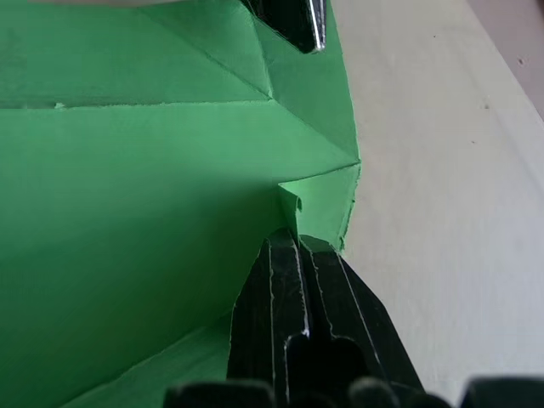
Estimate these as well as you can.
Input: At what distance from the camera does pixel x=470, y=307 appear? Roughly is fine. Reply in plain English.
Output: Pixel x=470, y=307 sits 14 centimetres from the camera.
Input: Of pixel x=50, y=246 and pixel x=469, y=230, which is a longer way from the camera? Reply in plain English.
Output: As for pixel x=50, y=246 and pixel x=469, y=230, the farther away is pixel x=469, y=230.
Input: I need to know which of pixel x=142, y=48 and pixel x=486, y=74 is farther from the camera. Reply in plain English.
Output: Given pixel x=142, y=48 and pixel x=486, y=74, the farther one from the lens is pixel x=486, y=74.
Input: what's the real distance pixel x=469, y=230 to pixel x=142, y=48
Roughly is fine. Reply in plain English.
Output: The vector from pixel x=469, y=230 to pixel x=142, y=48 has a length of 16 centimetres.
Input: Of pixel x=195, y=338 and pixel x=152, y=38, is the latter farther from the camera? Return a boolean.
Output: True
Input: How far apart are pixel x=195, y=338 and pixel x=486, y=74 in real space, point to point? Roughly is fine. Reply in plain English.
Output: Between pixel x=195, y=338 and pixel x=486, y=74, the distance is 24 centimetres.
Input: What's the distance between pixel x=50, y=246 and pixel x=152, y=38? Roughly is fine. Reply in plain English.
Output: From pixel x=50, y=246 to pixel x=152, y=38 it is 7 centimetres.
